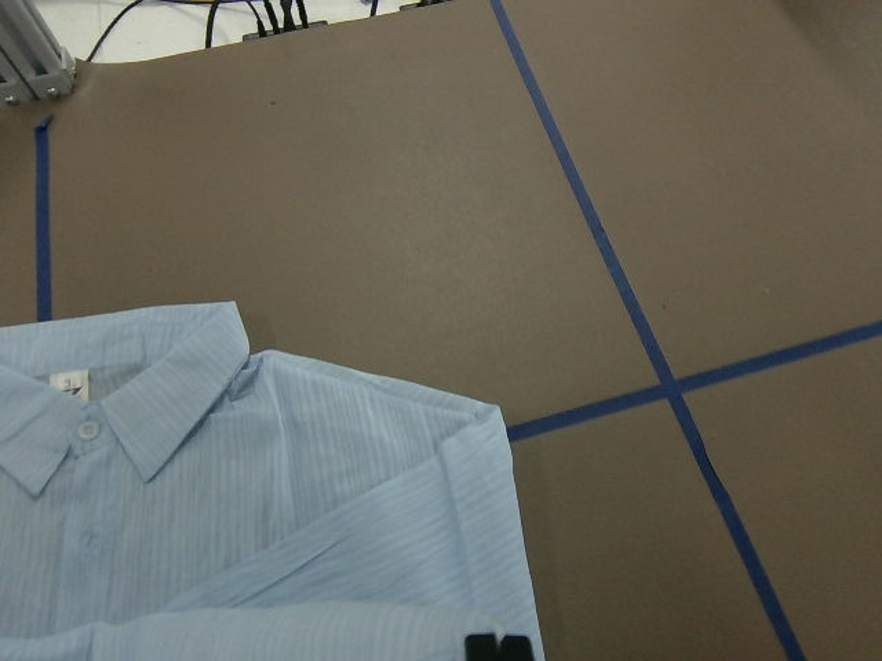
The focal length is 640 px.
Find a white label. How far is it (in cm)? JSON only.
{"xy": [69, 382], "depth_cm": 42.1}
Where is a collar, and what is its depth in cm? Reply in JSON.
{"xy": [190, 347], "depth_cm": 43.1}
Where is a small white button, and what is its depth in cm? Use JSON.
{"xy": [90, 427], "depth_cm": 40.3}
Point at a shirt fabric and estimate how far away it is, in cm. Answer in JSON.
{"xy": [225, 485], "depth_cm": 38.7}
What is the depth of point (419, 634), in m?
0.25
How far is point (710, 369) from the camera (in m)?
0.43
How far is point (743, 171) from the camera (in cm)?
50.2
